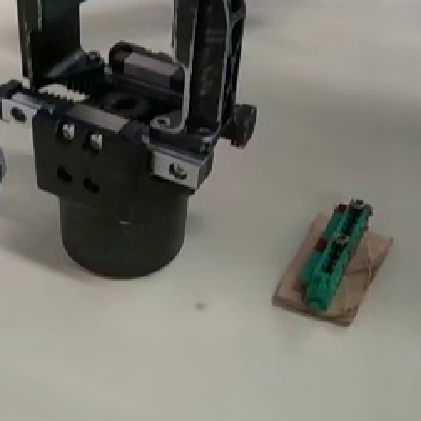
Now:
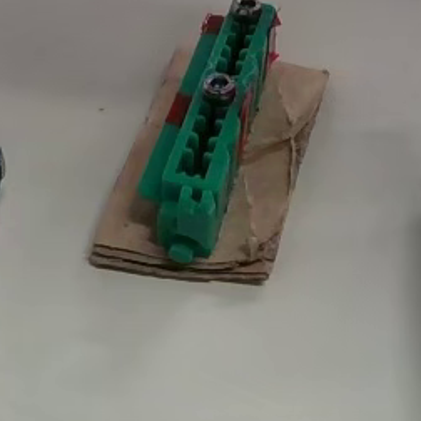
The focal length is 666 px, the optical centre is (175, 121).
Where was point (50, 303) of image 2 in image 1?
[257, 315]
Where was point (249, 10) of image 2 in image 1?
[359, 206]
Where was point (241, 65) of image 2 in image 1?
[352, 231]
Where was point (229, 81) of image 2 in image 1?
[346, 237]
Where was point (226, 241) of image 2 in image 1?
[334, 305]
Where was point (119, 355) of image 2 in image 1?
[285, 340]
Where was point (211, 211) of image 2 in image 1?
[332, 290]
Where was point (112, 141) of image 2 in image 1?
[285, 253]
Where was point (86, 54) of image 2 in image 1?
[274, 209]
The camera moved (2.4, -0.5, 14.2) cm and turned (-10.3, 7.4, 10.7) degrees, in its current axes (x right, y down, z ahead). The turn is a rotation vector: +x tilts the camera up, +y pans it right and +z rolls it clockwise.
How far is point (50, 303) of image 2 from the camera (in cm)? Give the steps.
Match in image 1: (257, 315)
Lens distortion: small
Without the rotation = (257, 315) rotated by (10.3, -7.4, -10.7) degrees = (192, 180)
Parallax in x = 192 - 50 = 142 px
Pixels from centre = 192 - 175 = 17 px
Depth = (focal length × move right - pixels from centre × move ahead) / parallax = (666 × 2.4 - 17 × 14.2) / 142 = (1598.4 - 241.4) / 142 = 1357 / 142 = 9.6 cm
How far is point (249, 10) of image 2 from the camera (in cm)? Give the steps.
Match in image 1: (359, 206)
Lens distortion: small
Without the rotation = (359, 206) rotated by (10.3, -7.4, -10.7) degrees = (270, 59)
Parallax in y = 59 - 10 = 49 px
Pixels from centre = 59 - 121 = -62 px
Depth = (focal length × move down - pixels from centre × move ahead) / parallax = (666 × (-0.5) - (-62) × 14.2) / 49 = (-333 - (-880.4)) / 49 = 547.4 / 49 = 11.2 cm
